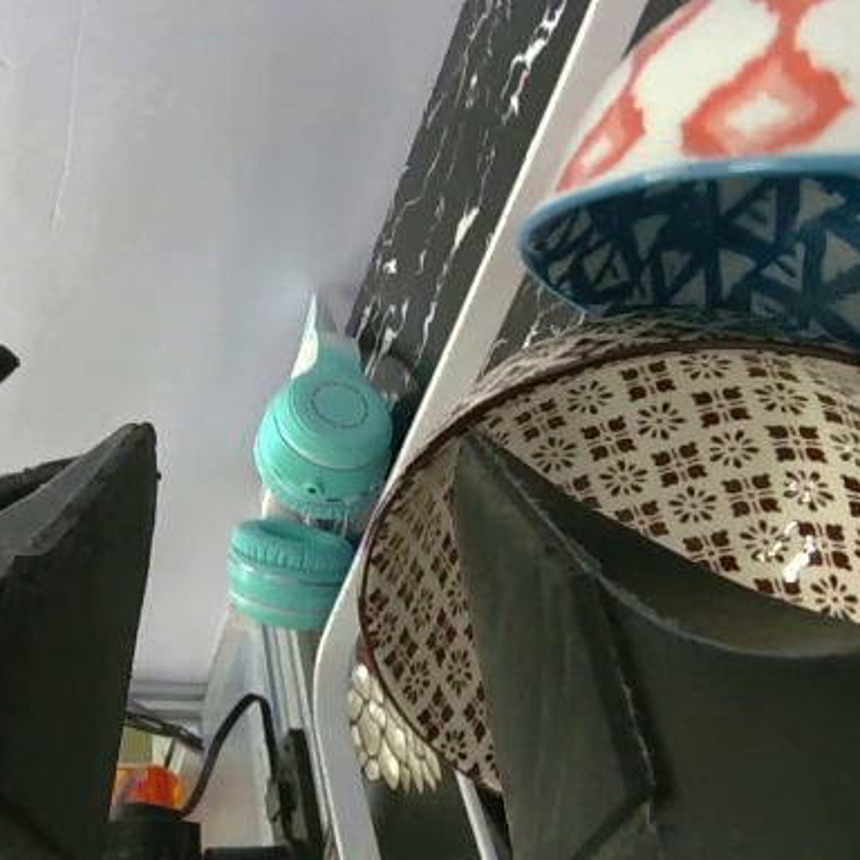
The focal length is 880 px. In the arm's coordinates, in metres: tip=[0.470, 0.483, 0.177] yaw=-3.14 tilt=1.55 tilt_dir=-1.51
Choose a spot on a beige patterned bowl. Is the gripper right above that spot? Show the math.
Beige patterned bowl: at (807, 473)
Spot straight below the gripper: (844, 538)
Error right in the picture: about 0.003 m
Error up in the picture: about 0.012 m
Picture right, in the arm's axes = (cos(yaw), sin(yaw)) = (cos(-3.14), sin(-3.14)) = (-1.000, -0.002)
Picture up, in the arm's axes = (-sin(yaw), cos(yaw)) = (0.002, -1.000)
Move = error right * picture right + error up * picture up = 0.003 * (-1.000, -0.002) + 0.012 * (0.002, -1.000) = (-0.003, -0.012) m
Goal = tip + move = (0.470, 0.483) + (-0.003, -0.012) = (0.467, 0.471) m
Length of the move = sqrt((-0.003)^2 + (-0.012)^2) = 0.012 m
Lined up (within 0.02 m)? 0.012 < 0.02, so yes
